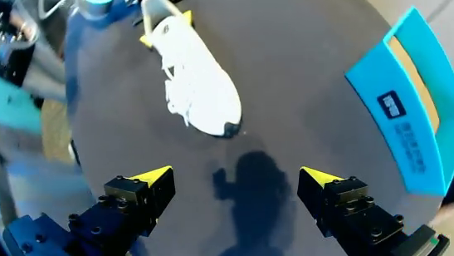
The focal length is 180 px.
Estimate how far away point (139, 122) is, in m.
0.317
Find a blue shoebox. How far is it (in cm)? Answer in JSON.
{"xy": [377, 86], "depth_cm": 24.8}
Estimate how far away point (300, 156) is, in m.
0.291
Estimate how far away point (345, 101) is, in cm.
30.9
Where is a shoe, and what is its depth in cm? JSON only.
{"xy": [202, 93], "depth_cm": 25.3}
